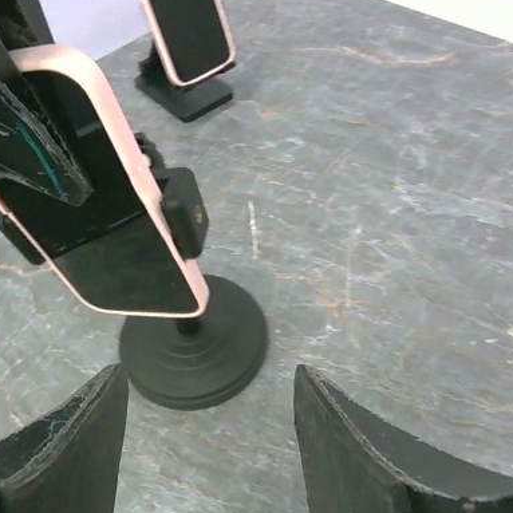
How far ahead of the fingertips is the pink-cased phone located at (60, 59), measured along the gripper's pointing direction, in millimetres? Digits only.
Answer: 85
Tell me if the tool tip is pointed at the pink-edged phone located at (107, 247) with no more than 40 millimeters of miss.
Answer: No.
Ignoring left-right and up-down, how far ahead of the fingers along the approach axis is the pink-edged phone located at (107, 247), in millimetres? Digits only.
Answer: 94
Tell me the sideways offset of the pink-cased phone located at (60, 59) relative to the end effector. (Unit: millimetres) Digits only. Use signs: + is right.
Answer: -47
